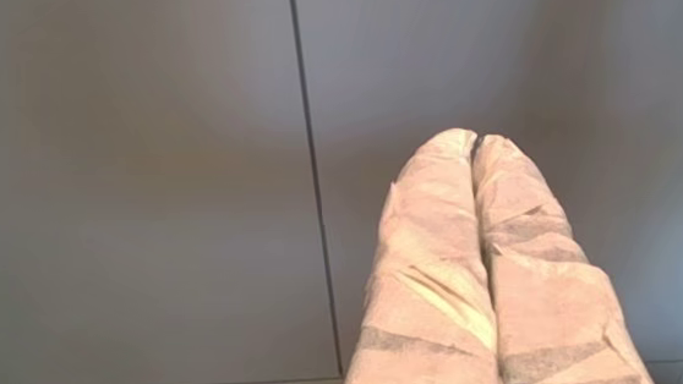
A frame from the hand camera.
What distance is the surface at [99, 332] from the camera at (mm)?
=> 985 mm
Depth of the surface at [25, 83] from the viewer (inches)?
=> 28.5 in
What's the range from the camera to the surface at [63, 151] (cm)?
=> 78.1 cm
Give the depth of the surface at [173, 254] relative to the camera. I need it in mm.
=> 893 mm
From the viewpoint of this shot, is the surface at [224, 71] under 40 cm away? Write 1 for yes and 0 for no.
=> 0
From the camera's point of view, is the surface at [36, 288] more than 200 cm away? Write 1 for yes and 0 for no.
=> 0
